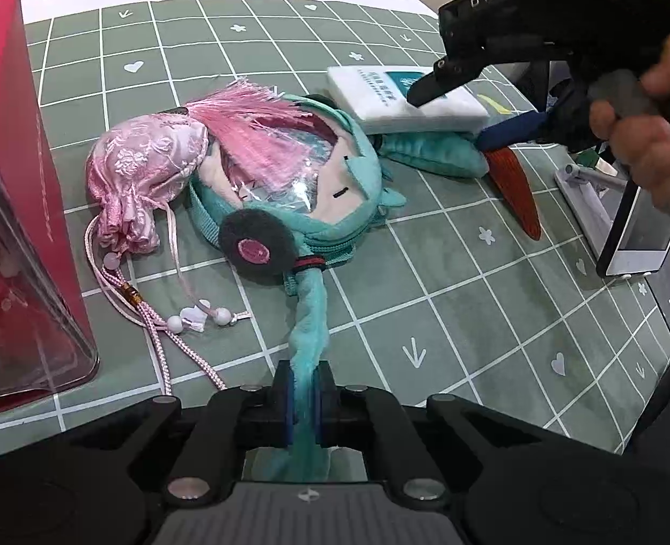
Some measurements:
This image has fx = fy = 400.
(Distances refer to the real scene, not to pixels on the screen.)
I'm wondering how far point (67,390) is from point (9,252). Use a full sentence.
The distance from point (9,252) to point (67,390) is 89 mm.
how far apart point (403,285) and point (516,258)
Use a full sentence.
The distance separating point (403,285) and point (516,258) is roughly 96 mm.
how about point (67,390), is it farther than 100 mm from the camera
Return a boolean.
True
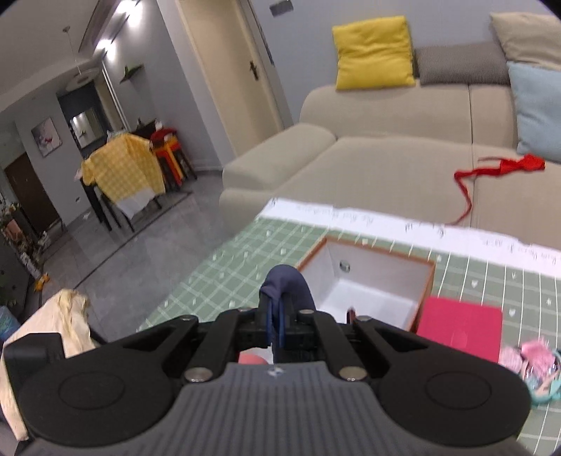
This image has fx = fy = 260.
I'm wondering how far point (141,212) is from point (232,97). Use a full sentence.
The distance from point (232,97) to point (141,212) is 1521 mm.
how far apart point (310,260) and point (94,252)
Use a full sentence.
The distance separating point (310,260) and point (94,252) is roughly 2644 mm.
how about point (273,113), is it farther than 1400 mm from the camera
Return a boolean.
True
